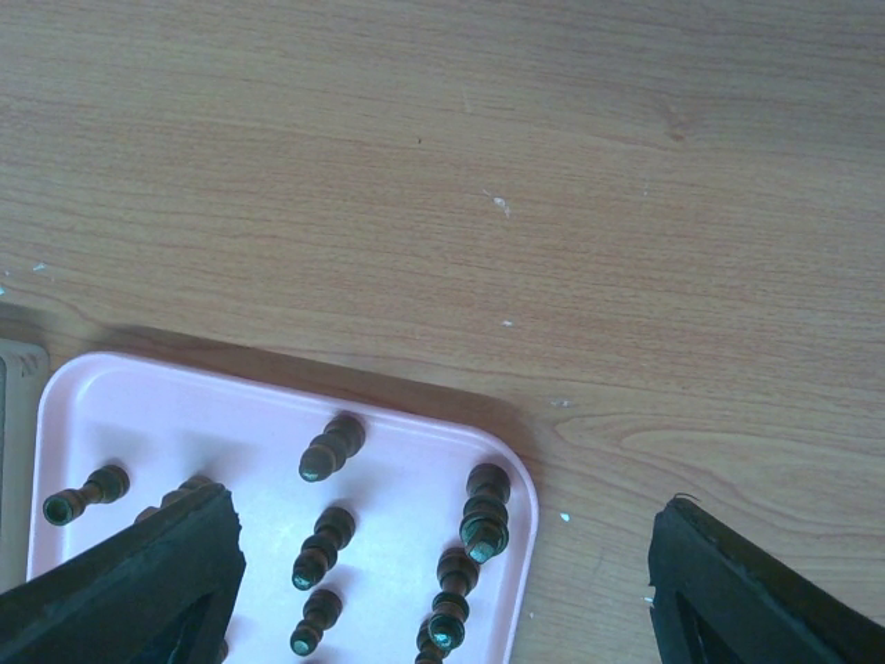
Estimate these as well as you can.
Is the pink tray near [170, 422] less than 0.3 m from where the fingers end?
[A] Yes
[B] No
A
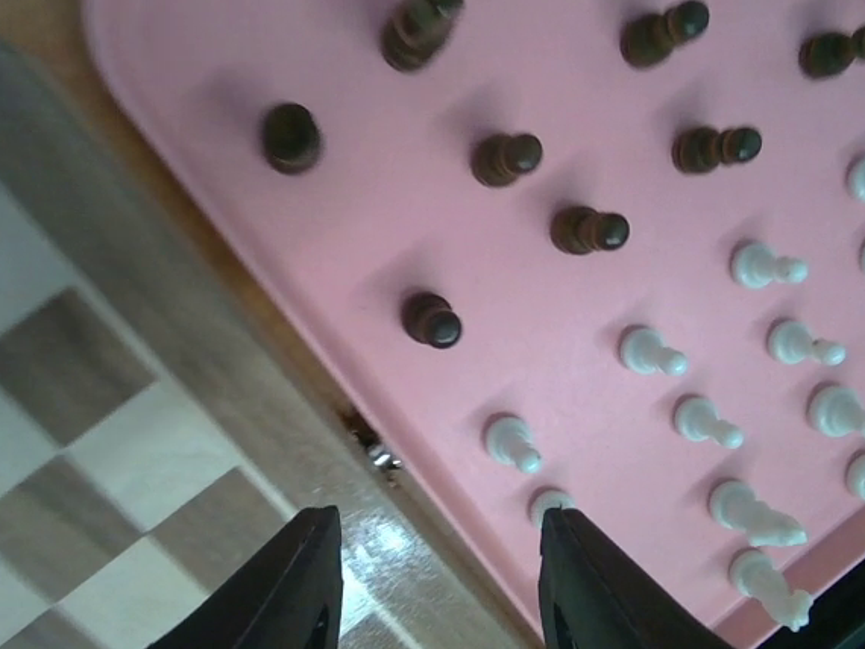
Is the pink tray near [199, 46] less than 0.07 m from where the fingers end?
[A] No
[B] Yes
A
